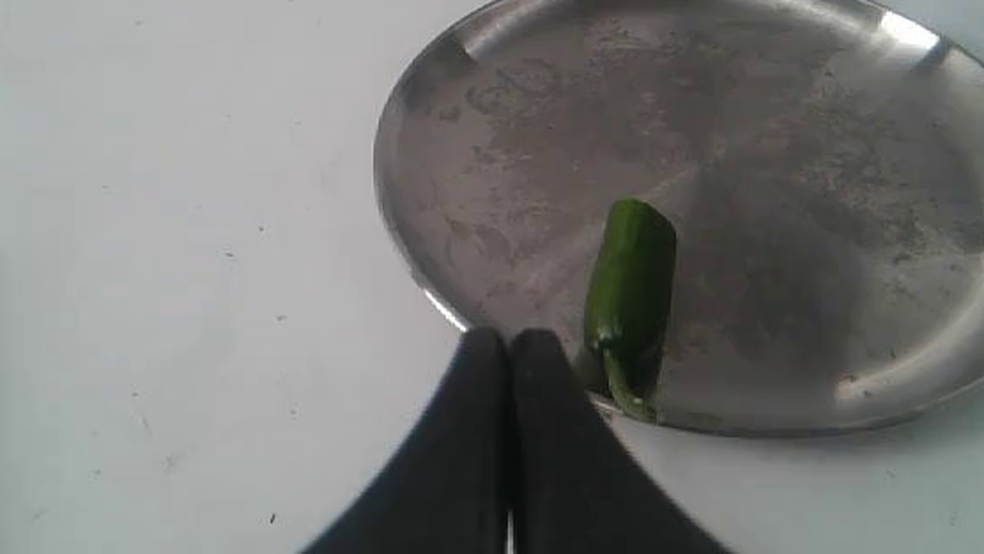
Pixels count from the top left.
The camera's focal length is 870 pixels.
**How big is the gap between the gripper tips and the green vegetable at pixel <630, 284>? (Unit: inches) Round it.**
It's 6 inches.

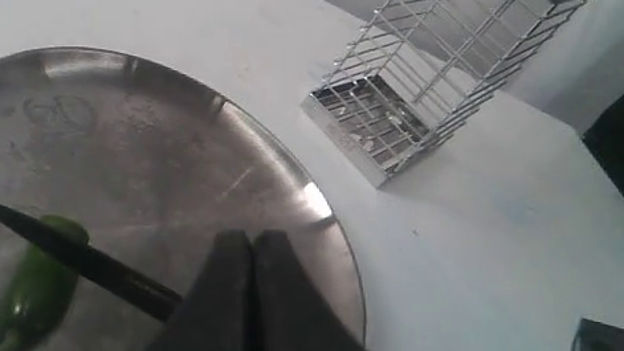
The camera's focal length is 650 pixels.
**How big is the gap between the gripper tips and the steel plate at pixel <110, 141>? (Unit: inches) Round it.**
It's 11 inches.

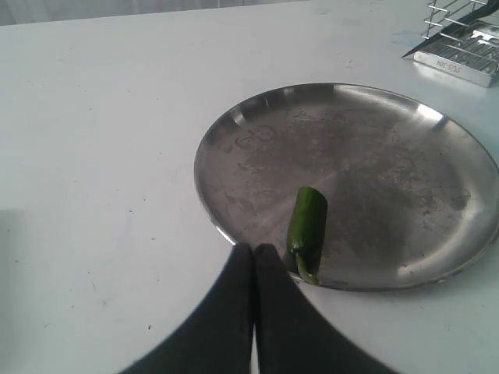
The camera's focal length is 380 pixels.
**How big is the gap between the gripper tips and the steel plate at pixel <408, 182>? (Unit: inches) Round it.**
It's 10 inches.

